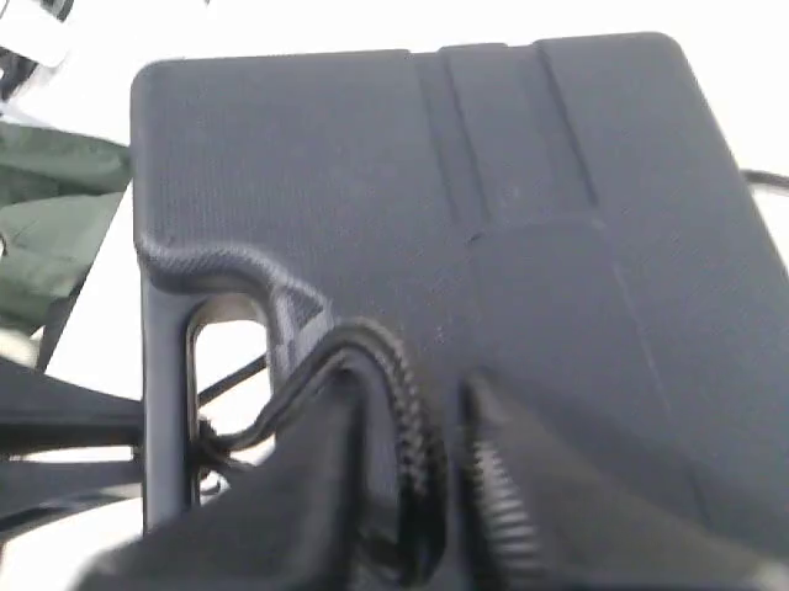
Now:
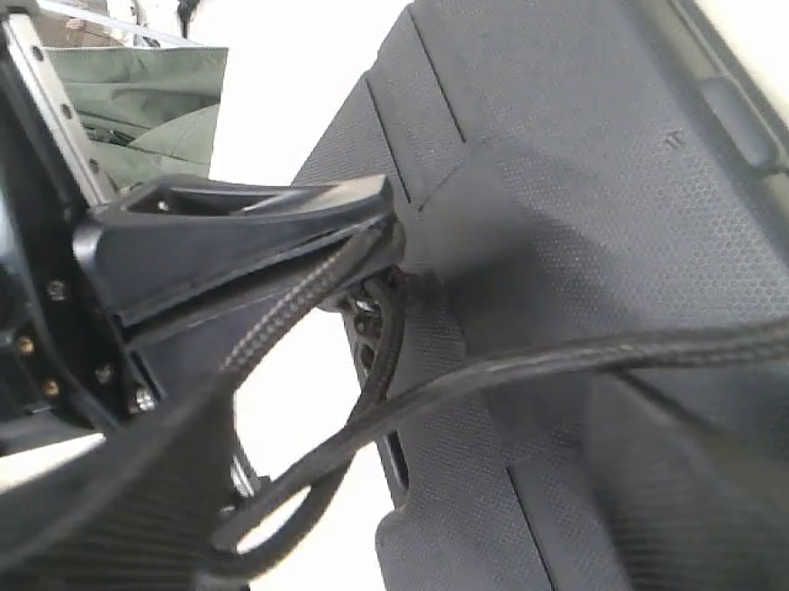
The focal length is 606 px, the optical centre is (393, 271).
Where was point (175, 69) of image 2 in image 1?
[40, 150]
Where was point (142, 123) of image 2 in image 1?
out of view
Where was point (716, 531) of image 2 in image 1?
on the gripper
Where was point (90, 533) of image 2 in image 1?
on the gripper
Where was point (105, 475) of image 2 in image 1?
on the gripper
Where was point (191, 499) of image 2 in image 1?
on the gripper
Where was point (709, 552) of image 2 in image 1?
on the gripper
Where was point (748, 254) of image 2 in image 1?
out of view
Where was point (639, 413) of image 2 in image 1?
on the gripper
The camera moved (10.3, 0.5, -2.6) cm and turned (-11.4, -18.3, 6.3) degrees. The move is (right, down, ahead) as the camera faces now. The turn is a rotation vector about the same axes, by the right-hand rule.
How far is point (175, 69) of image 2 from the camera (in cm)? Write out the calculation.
In image 1: (40, 150)
Lens distortion: small
Corrected for the turn = (40, 150) rotated by (11.4, 18.3, -6.3) degrees = (238, 69)
Parallax in x = 238 - 175 = 63 px
Pixels from centre = 238 - 393 = -155 px
Depth = (focal length · move right - pixels from centre · move ahead) / parallax = (606 · 10.3 - (-155) · (-2.6)) / 63 = (6241.8 - 403) / 63 = 5838.8 / 63 = 92.7 cm
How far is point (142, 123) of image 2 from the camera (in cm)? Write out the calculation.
In image 1: out of view, so can't triangulate
Estimated depth ≈ 93.4 cm
